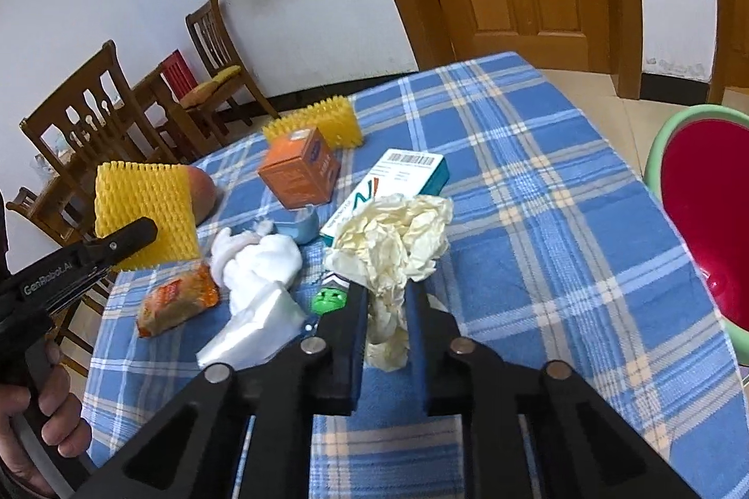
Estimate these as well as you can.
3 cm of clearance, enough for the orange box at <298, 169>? No.
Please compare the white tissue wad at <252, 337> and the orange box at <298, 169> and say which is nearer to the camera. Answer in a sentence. Weighing the white tissue wad at <252, 337> against the orange box at <298, 169> for camera distance, the nearer is the white tissue wad.
